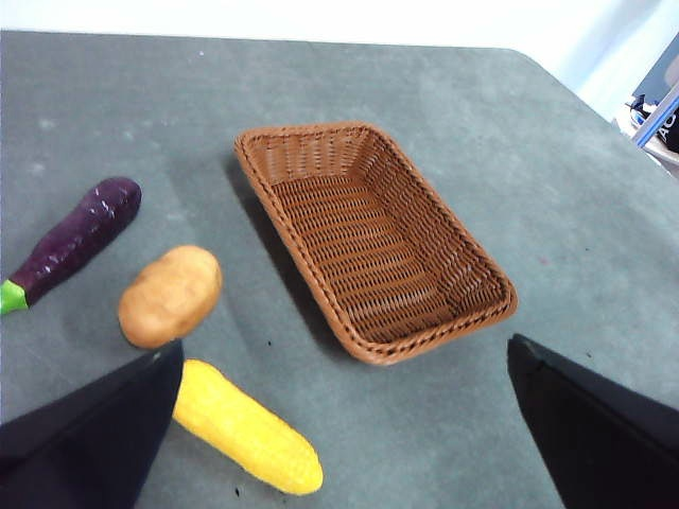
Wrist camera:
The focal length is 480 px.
The camera sees the tan potato near x=170, y=297 at a depth of 364 millimeters.
The camera sees the yellow corn near x=246, y=426 at a depth of 331 millimeters.
The camera sees the purple eggplant near x=74, y=243 at a depth of 401 millimeters.
The camera sees pixel x=333, y=244 at a depth of 514 millimeters.
The camera sees pixel x=466, y=73 at a depth of 922 millimeters.
The camera sees pixel x=333, y=261 at a depth of 497 millimeters.
Pixel x=547, y=460 is at a depth of 113 millimeters.
